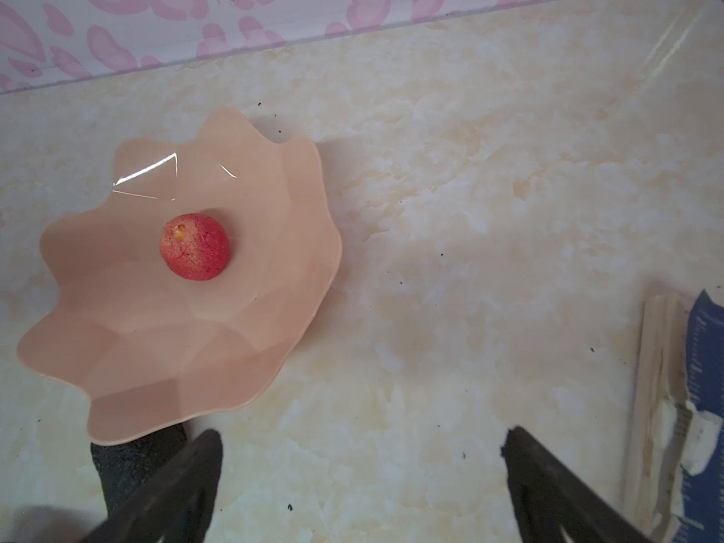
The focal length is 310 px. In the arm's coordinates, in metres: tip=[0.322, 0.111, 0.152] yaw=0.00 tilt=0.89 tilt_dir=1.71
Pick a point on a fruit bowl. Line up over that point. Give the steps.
Fruit bowl: pixel (171, 347)
Where the gripper would land: (389, 425)
Offset right in the image: about -0.177 m
Offset up in the image: about 0.055 m
Image right, in the arm's axes = (cos(yaw), sin(yaw)) = (cos(0.00), sin(0.00)) = (1.000, 0.000)
Image up, in the arm's axes = (-sin(yaw), cos(yaw)) = (0.000, 1.000)
Move = offset right * image right + offset up * image up = -0.177 * (1.000, 0.000) + 0.055 * (0.000, 1.000) = (-0.177, 0.055) m
Goal = tip + move = (0.322, 0.111) + (-0.177, 0.055) = (0.145, 0.166) m
Length of the move = sqrt((-0.177)^2 + 0.055^2) = 0.185 m
Lined up to begin with (within 0.02 m)? 0.185 >= 0.02, so no
